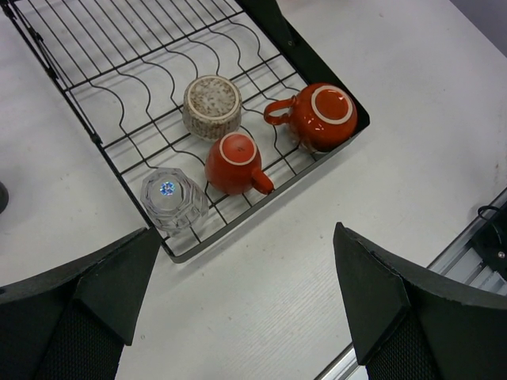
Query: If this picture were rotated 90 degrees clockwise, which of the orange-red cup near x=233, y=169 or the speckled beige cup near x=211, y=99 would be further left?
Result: the orange-red cup
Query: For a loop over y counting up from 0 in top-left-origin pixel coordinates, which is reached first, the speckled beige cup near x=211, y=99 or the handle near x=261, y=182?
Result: the speckled beige cup
